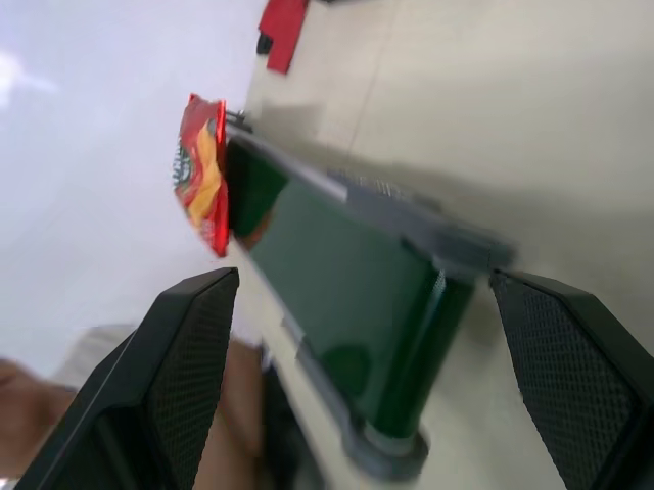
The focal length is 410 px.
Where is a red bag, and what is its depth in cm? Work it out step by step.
Pixel: (203, 174)
Edges: (201, 97), (201, 237)
Apparent size = 237 - 97 = 140 px
Physical size ~ 15.0 cm
Depth = focal length * physical size / apparent size = 410 * 15.0 / 140 = 43.9 cm
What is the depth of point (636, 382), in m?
0.06
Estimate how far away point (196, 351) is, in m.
0.07
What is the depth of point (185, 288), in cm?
8.1
